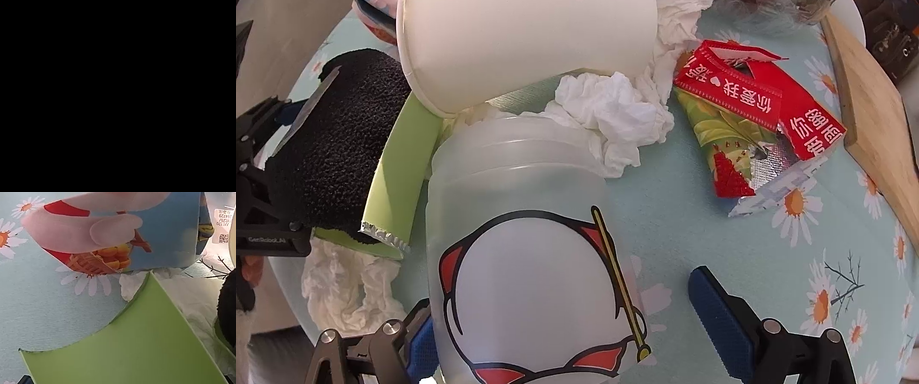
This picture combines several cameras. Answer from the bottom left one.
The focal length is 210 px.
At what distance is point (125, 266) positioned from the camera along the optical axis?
0.443 feet

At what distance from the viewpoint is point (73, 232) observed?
10.5 centimetres

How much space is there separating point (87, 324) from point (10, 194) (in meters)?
0.20

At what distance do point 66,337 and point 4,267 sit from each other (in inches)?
3.36

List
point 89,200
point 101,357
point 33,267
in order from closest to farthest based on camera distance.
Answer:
point 89,200
point 101,357
point 33,267

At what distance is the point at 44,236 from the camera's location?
105 mm

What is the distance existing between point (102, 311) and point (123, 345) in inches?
1.05

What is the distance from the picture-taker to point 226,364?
4.28 inches

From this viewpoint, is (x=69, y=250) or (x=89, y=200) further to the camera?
(x=69, y=250)

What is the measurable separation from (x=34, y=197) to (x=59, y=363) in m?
0.18

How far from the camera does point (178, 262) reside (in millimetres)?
129

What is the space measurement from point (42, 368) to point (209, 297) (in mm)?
112

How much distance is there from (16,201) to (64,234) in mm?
155

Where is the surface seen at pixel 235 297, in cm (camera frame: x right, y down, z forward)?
(4.4, 0.2, 7.1)

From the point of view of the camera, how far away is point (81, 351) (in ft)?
0.39

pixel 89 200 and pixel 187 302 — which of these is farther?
pixel 187 302

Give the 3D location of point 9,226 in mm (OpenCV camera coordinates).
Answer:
(-107, -64, 185)

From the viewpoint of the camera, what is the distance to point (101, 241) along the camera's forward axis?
0.367 feet

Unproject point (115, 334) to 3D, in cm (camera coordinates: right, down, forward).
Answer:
(-0.2, 2.7, 12.2)

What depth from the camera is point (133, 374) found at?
10.6 centimetres

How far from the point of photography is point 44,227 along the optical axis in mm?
101

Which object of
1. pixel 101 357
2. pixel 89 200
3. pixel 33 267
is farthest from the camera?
pixel 33 267

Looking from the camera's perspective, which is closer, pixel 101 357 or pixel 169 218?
pixel 169 218
